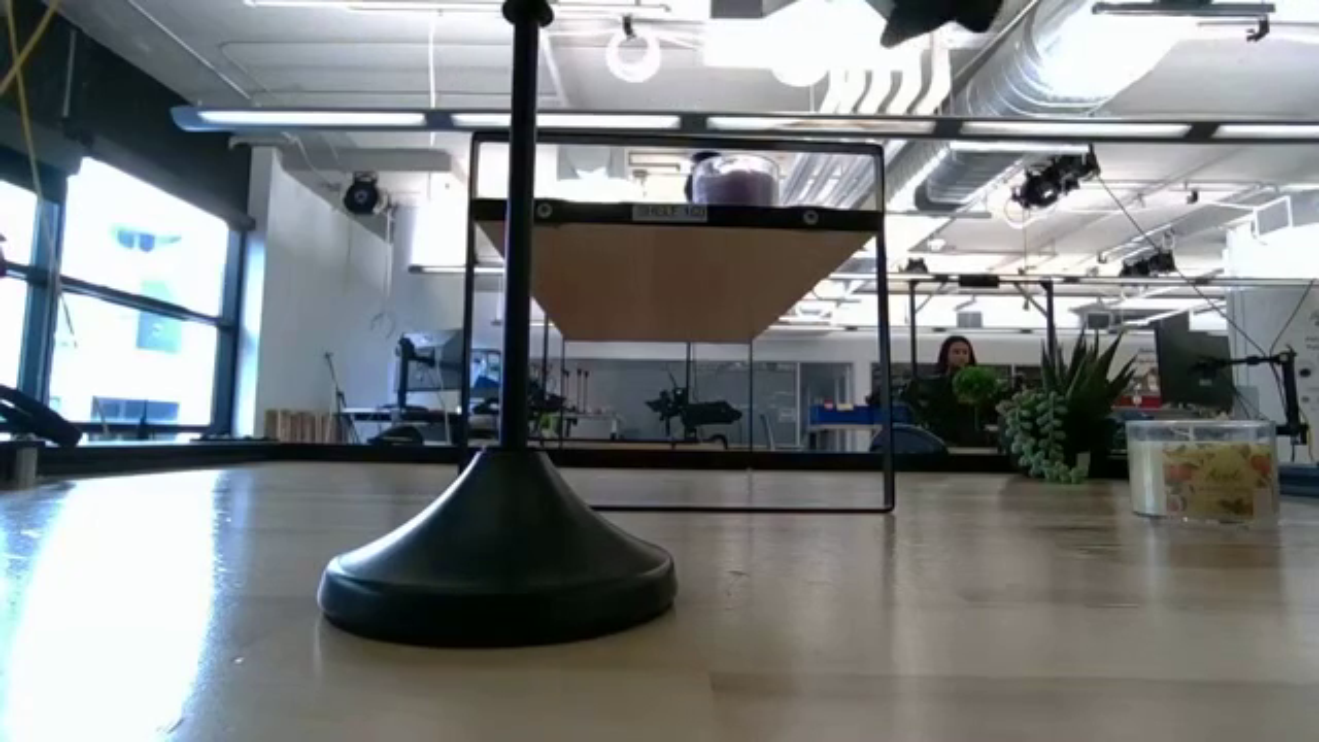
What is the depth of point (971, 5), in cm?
38.6
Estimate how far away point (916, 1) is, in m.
0.380
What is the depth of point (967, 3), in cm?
38.1
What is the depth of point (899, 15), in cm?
37.9
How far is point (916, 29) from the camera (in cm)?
38.1
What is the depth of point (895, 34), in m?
0.378
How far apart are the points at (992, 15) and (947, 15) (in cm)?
5.5
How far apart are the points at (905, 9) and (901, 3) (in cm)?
0.5
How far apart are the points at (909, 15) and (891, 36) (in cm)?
1.5
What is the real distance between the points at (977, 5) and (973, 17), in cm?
5.2
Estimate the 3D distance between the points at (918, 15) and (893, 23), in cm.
1.4
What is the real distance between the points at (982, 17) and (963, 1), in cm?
7.2
